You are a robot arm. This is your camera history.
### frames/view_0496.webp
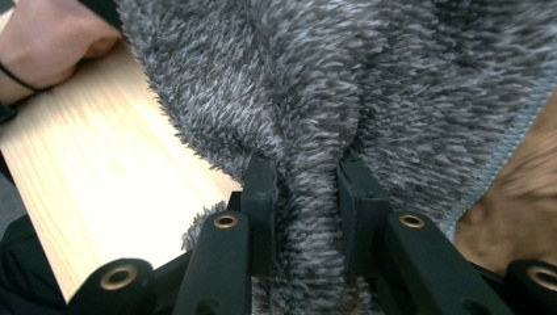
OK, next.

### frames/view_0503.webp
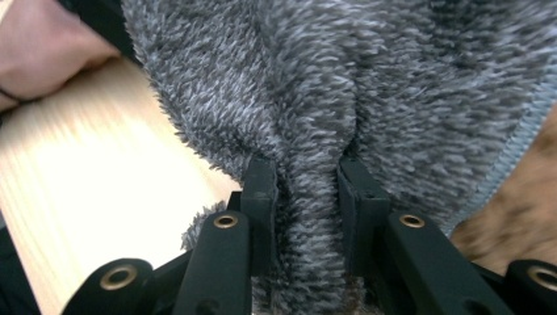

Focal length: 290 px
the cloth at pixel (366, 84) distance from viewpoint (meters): 0.098
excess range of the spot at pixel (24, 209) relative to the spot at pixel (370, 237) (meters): 0.127
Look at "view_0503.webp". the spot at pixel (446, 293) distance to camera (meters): 0.050
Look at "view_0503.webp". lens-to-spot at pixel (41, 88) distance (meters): 0.227
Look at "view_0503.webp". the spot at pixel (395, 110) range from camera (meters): 0.102
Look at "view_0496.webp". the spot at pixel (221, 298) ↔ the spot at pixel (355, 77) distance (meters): 0.072
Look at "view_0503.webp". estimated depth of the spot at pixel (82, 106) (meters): 0.237
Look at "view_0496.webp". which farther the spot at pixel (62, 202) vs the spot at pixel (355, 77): spot at pixel (62, 202)
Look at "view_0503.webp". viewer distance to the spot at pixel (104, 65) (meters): 0.253
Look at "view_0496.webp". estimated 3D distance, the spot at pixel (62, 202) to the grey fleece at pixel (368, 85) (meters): 0.226
